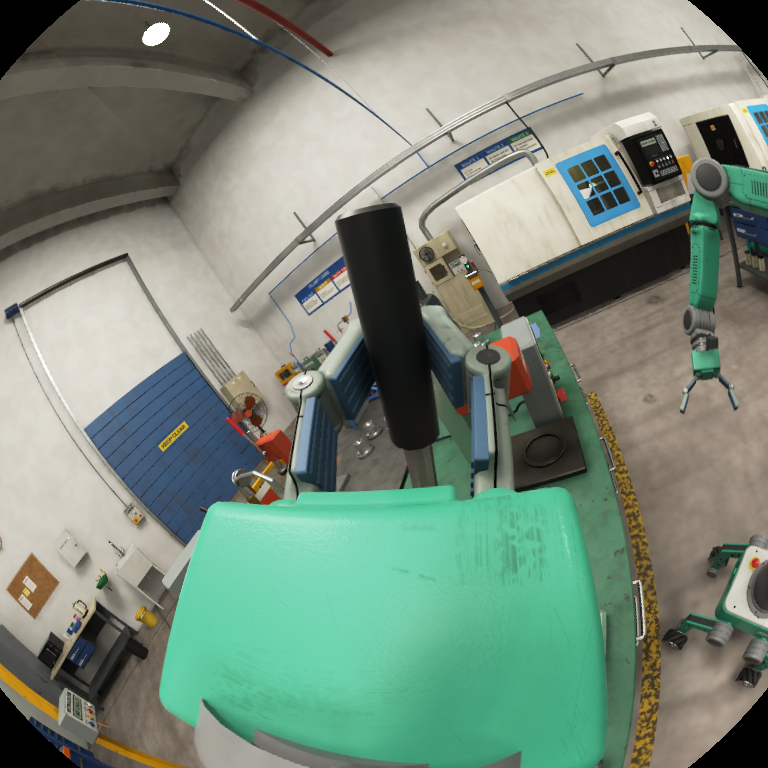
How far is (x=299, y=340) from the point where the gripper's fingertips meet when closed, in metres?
6.49

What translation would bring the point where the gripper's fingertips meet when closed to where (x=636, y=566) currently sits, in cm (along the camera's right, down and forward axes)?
(113.1, 83.9, 67.0)

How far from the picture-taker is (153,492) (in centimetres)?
349.7

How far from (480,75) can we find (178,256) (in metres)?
6.95

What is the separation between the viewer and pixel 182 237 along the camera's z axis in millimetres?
5364

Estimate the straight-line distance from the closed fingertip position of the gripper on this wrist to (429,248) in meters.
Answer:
4.39

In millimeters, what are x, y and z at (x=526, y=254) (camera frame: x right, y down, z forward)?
(1420, -1291, 2514)

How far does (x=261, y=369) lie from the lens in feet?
20.75

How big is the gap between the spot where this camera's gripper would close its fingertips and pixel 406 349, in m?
0.02

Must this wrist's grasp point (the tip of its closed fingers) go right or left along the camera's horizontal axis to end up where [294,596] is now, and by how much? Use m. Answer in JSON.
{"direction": "left", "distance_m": 0.020}

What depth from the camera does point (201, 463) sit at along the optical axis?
4406mm

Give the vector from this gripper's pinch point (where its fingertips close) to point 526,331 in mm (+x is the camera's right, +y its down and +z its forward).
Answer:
(419, -140, 678)

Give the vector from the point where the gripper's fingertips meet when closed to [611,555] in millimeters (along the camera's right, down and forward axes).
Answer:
(465, 372, 283)

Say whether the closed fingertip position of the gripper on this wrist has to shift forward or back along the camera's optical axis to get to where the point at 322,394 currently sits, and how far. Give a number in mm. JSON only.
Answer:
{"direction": "back", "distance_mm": 26}

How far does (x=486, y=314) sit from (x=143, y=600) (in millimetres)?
7078

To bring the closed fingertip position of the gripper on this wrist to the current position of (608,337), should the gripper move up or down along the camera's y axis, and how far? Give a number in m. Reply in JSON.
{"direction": "up", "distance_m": 0.422}

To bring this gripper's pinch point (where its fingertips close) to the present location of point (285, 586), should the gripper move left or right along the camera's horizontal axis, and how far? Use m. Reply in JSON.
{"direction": "left", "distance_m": 0.022}

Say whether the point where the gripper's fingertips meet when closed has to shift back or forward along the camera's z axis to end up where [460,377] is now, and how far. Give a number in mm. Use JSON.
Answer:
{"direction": "back", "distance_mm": 29}

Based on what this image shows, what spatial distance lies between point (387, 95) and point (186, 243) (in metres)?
5.48

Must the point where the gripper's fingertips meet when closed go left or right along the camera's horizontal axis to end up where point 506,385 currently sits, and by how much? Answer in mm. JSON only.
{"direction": "right", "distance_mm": 32}
